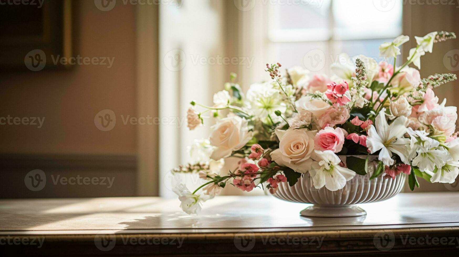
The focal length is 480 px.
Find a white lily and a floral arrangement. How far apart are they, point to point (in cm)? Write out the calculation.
White lily: at (389, 139), depth: about 89.1 cm
Floral arrangement: at (326, 127), depth: about 88.4 cm
Difference across the image: about 12.0 cm
Depth difference = 89.1 - 88.4 = 0.7 cm
Distance = sqrt(difference across the image^2 + depth difference^2) = sqrt(12.0^2 + 0.7^2) = 12.0 cm
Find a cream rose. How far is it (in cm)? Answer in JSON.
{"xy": [294, 149], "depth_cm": 90.3}
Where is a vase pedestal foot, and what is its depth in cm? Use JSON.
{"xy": [333, 211], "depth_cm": 101.3}
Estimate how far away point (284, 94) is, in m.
1.088
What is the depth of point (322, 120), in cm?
92.7
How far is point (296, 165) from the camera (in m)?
0.909
